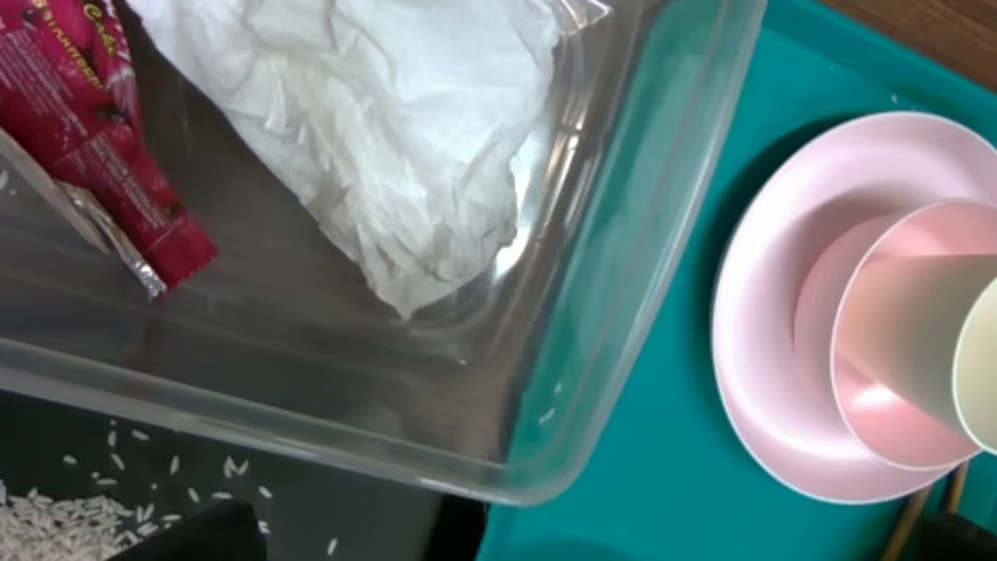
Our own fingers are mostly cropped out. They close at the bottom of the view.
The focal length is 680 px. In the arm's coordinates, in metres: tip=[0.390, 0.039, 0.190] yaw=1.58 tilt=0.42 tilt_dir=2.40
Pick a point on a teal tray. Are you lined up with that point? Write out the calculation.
Teal tray: pixel (678, 557)
Going straight down, the gripper lands at: (452, 311)
Offset right in the picture ≈ 0.106 m
Offset up in the picture ≈ -0.129 m
Picture right, in the arm's axes = (cos(yaw), sin(yaw)) = (cos(1.58), sin(1.58)) = (-0.009, 1.000)
Picture up, in the arm's axes = (-sin(yaw), cos(yaw)) = (-1.000, -0.009)
Move = offset right × picture right + offset up × picture up = 0.106 × (-0.009, 1.000) + (-0.129) × (-1.000, -0.009) = (0.128, 0.107) m
Goal = tip + move = (0.390, 0.039) + (0.128, 0.107) = (0.518, 0.146) m
Distance to move = √(0.128² + 0.107²) = 0.167 m
Lined up (within 0.02 m)? 0.167 ≥ 0.02, so no
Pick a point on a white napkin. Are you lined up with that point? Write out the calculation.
White napkin: pixel (359, 32)
Going straight down, the gripper lands at: (452, 311)
Offset right in the picture ≈ -0.031 m
Offset up in the picture ≈ 0.099 m
Picture right, in the arm's axes = (cos(yaw), sin(yaw)) = (cos(1.58), sin(1.58)) = (-0.009, 1.000)
Picture up, in the arm's axes = (-sin(yaw), cos(yaw)) = (-1.000, -0.009)
Move = offset right × picture right + offset up × picture up = -0.031 × (-0.009, 1.000) + 0.099 × (-1.000, -0.009) = (-0.099, -0.032) m
Goal = tip + move = (0.390, 0.039) + (-0.099, -0.032) = (0.291, 0.007) m
Distance to move = √((-0.099)² + (-0.032)²) = 0.104 m
Lined up (within 0.02 m)? 0.104 ≥ 0.02, so no
